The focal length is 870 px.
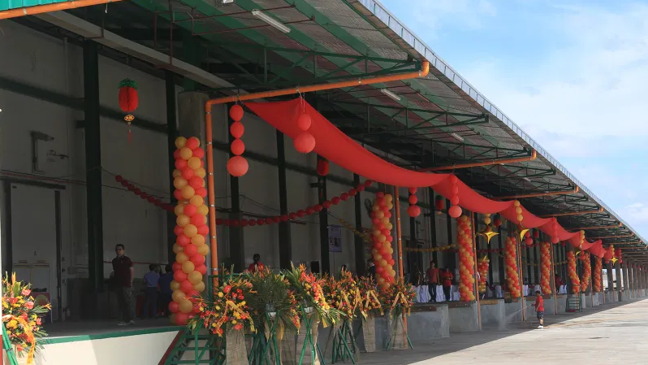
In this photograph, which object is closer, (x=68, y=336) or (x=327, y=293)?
(x=68, y=336)

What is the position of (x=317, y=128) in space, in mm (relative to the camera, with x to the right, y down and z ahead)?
(-111, -872, 13906)

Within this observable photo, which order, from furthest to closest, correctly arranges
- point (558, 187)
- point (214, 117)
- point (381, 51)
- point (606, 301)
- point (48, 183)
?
1. point (606, 301)
2. point (558, 187)
3. point (214, 117)
4. point (48, 183)
5. point (381, 51)

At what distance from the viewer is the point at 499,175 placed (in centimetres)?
2799

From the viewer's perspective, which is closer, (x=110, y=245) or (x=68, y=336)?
(x=68, y=336)

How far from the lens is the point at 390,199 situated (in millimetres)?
20777

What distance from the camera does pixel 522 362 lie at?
1503cm

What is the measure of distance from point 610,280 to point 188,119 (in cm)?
6083

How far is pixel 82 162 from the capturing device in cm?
1849

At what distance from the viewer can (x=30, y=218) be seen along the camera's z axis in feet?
55.6

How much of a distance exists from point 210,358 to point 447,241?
108 feet

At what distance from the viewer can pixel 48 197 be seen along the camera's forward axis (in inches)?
688

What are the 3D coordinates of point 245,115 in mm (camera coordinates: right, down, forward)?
(-2203, -1895, 24381)

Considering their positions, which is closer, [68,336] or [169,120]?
[68,336]

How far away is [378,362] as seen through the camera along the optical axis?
640 inches

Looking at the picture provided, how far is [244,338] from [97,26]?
6.19 metres

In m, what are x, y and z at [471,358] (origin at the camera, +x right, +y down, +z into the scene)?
(2.76, 3.29, 16.28)

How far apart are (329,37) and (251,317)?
4478 mm

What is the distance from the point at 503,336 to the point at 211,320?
1369 cm

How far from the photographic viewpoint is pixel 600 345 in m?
18.7

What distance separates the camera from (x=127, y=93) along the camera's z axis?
578 inches

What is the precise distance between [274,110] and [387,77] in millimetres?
1889

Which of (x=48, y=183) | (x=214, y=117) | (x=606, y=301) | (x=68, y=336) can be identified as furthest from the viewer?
(x=606, y=301)
